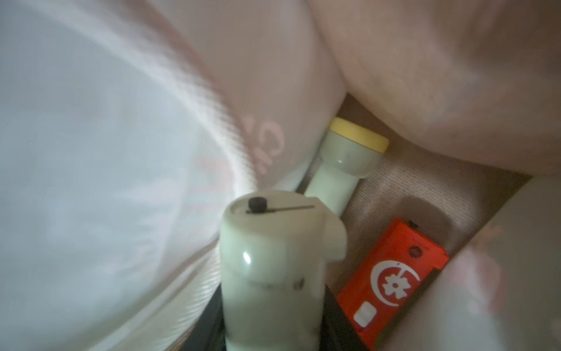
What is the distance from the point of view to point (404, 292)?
0.528ft

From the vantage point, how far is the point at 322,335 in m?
0.07

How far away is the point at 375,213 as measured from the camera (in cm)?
18.4

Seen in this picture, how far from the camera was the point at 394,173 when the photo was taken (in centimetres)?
17.6

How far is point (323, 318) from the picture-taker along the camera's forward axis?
0.235 ft

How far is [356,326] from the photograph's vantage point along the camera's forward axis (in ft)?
0.58

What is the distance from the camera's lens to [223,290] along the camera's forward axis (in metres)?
0.08

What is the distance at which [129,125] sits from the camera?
0.06 m

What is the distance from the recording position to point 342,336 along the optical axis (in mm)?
62
